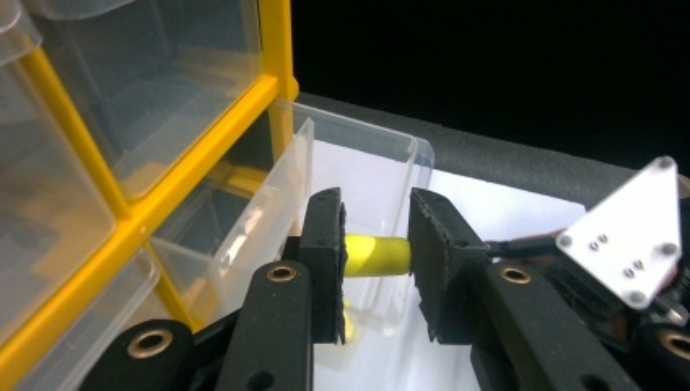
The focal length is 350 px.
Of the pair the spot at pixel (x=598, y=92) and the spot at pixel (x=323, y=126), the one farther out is the spot at pixel (x=598, y=92).
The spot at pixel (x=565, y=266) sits 0.23 m from the camera.
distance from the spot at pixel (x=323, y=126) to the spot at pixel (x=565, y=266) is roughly 0.18 m
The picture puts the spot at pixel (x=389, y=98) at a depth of 1.48 m.
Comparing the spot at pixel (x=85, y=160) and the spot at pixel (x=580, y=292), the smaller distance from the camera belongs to the spot at pixel (x=85, y=160).
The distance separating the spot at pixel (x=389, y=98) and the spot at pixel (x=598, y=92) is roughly 0.75 m.
